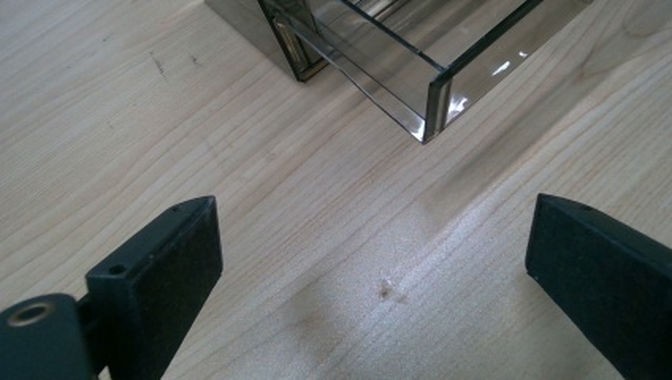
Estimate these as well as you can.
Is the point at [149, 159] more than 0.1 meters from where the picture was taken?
yes

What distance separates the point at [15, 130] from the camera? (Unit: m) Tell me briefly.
The estimated depth of the point at [15, 130] from the camera is 0.227 meters.

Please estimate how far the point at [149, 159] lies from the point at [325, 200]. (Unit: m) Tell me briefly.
Going straight from the point at [149, 159] to the point at [325, 200] covers 0.103 meters.

